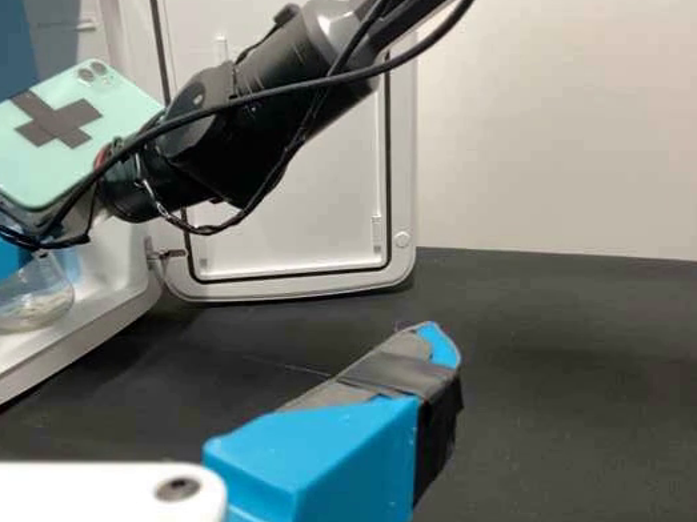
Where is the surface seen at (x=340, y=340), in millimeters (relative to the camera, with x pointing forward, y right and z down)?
(549, -7, 74)

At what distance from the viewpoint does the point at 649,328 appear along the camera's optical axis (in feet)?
1.815

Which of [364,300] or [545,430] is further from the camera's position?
[364,300]

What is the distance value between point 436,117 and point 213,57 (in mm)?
311

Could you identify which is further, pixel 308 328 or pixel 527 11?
pixel 527 11

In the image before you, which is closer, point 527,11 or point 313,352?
point 313,352

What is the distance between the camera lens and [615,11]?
68.7cm

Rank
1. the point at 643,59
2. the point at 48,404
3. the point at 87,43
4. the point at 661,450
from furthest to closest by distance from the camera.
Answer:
the point at 643,59 → the point at 87,43 → the point at 48,404 → the point at 661,450

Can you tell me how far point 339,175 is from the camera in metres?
0.626

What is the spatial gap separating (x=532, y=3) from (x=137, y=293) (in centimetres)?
54.8

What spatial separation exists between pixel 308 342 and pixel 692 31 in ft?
1.777

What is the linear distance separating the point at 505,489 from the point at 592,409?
117mm

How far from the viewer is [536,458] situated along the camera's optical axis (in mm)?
378

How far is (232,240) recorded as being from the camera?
63.4 cm

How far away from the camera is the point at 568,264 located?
0.726m

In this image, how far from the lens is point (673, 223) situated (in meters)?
0.733

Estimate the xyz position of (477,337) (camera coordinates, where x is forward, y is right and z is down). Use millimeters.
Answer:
(546, 119, 71)

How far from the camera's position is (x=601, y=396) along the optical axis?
0.446 meters

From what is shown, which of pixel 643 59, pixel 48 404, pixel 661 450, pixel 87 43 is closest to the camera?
pixel 661 450

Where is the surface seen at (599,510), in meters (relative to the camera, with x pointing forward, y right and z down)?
(0.335, 0.140, 0.140)

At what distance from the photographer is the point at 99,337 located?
0.548 m

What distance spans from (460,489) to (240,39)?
44.5cm

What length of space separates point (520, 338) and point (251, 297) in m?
0.281
